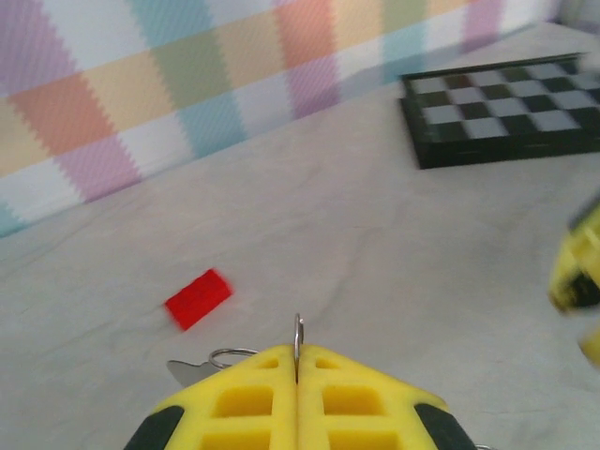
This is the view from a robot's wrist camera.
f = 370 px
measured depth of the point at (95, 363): 36.1cm
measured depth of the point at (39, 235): 50.7cm
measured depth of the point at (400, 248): 39.8cm
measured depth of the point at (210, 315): 37.8cm
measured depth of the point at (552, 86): 49.0cm
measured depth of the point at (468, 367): 30.6cm
